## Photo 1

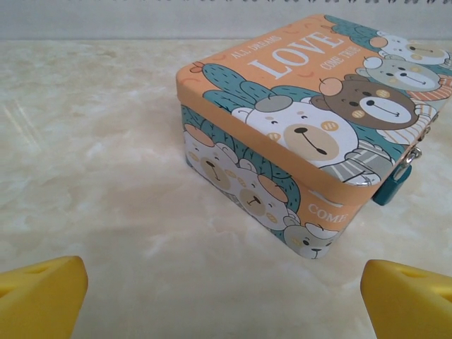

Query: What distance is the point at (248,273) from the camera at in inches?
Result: Approx. 6 inches.
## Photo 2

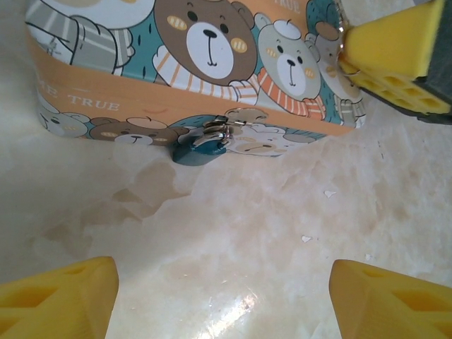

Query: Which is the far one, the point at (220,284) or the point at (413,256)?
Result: The point at (413,256).
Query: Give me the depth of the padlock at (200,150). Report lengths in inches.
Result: Approx. 6 inches.
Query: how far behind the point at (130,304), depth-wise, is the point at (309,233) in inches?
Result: Approx. 3 inches.
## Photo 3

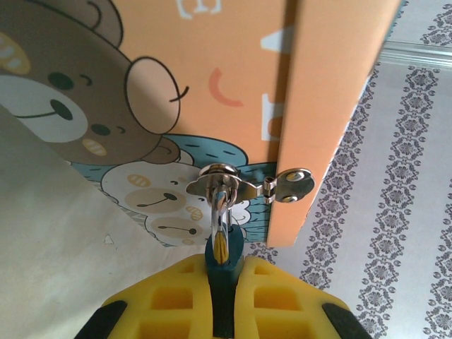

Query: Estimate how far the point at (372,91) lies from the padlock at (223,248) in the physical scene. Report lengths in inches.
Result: Approx. 31 inches.
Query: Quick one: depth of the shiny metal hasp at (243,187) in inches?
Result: Approx. 3 inches.
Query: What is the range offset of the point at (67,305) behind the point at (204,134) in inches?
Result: Approx. 4 inches.
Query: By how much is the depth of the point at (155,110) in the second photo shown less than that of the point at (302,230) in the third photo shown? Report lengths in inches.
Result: 22 inches.
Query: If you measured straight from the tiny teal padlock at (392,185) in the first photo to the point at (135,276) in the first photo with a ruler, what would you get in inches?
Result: Approx. 7 inches.
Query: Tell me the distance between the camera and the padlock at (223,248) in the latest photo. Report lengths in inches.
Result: Approx. 3 inches.
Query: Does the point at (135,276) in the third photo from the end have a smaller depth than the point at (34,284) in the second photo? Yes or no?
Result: No.
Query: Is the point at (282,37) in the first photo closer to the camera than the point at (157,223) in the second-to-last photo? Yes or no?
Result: No.
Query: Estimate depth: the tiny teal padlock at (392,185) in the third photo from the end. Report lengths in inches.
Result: Approx. 7 inches.
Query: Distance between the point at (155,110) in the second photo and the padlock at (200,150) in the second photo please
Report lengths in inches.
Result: Approx. 2 inches.
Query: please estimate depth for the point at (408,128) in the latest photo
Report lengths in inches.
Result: Approx. 26 inches.
